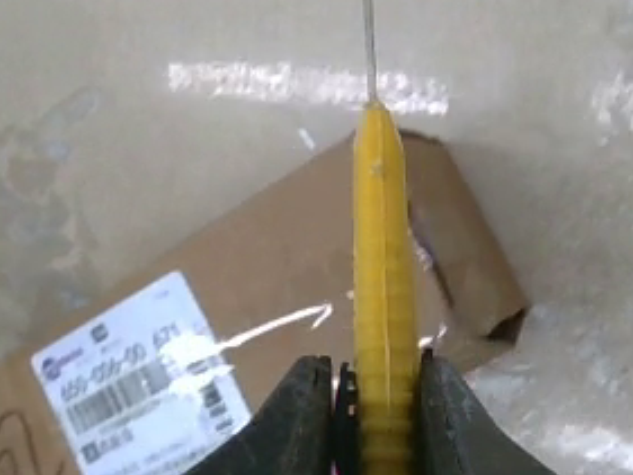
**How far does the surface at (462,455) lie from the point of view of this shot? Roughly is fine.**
10 cm

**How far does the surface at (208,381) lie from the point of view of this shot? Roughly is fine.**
30 cm

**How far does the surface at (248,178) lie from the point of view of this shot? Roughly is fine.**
37 cm

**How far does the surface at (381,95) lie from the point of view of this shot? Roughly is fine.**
34 cm

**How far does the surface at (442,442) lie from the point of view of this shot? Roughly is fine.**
10 cm

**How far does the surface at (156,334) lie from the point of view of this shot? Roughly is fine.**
31 cm

